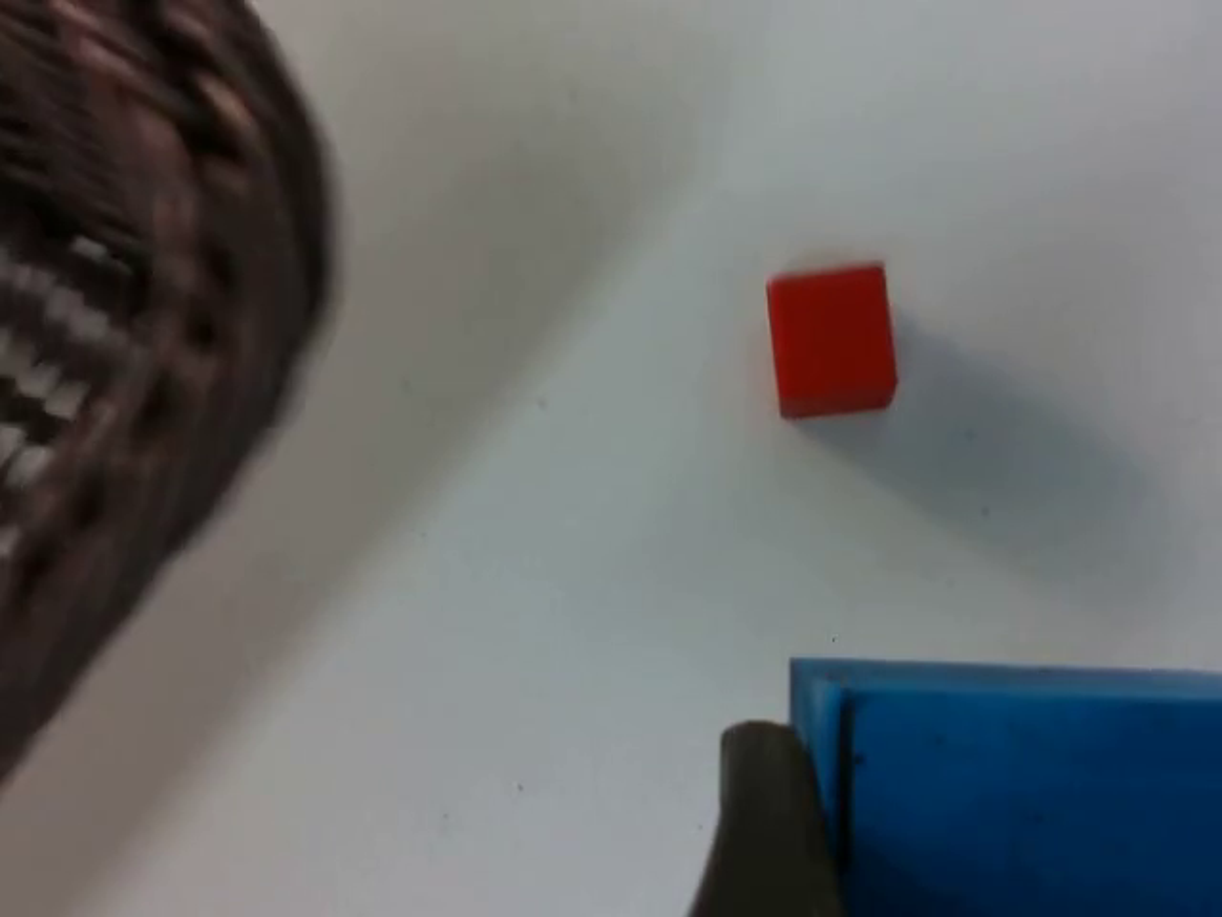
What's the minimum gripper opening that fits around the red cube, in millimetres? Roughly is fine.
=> 28 millimetres
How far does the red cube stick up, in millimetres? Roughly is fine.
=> 30 millimetres
